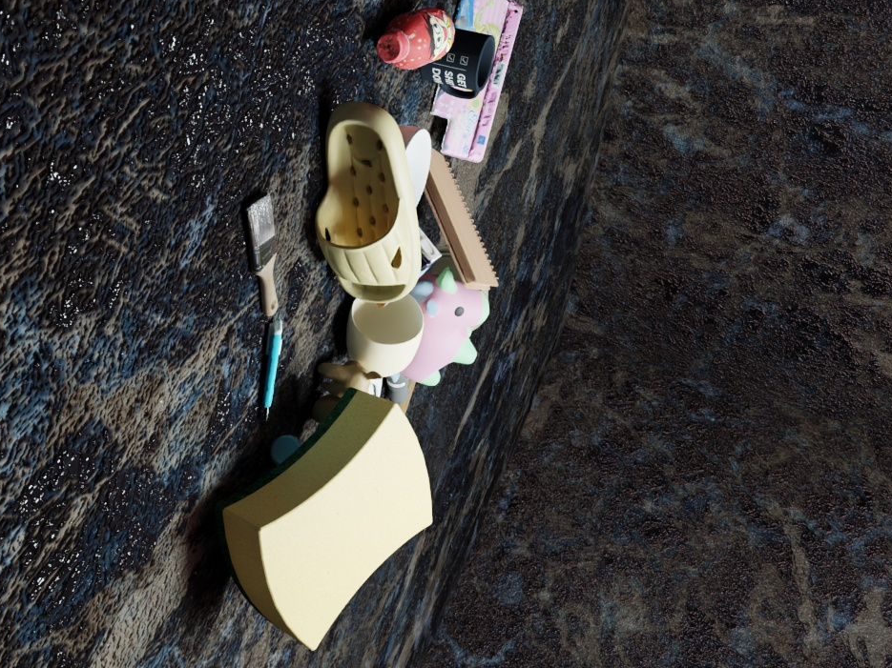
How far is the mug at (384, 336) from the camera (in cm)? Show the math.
Opposite edges: (384, 303), (384, 377)
Physical size across the line of sight ≈ 9.7 cm
Size in pixels = 377 − 303 = 74 px
Focal length ≈ 880 px
Depth = focal length × physical size / size in pixels = 880 × 9.7 / 74 = 115.4 cm
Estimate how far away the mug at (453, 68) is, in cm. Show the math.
Opposite edges: (485, 34), (446, 92)
Physical size across the line of sight ≈ 9.2 cm
Size in pixels = √((485 − 446)² + (92 − 34)²) = 70 px
Depth = focal length × physical size / size in pixels = 880 × 9.2 / 70 = 115.7 cm
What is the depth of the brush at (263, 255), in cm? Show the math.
Opposite edges: (258, 199), (271, 316)
Physical size across the line of sight ≈ 11.6 cm
Size in pixels = √((271 − 258)² + (316 − 199)²) = 118 px
Depth = focal length × physical size / size in pixels = 880 × 11.6 / 118 = 86.5 cm
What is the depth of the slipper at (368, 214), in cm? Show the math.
Opposite edges: (368, 103), (368, 301)
Physical size across the line of sight ≈ 21.4 cm
Size in pixels = 301 − 103 = 198 px
Depth = focal length × physical size / size in pixels = 880 × 21.4 / 198 = 95.1 cm
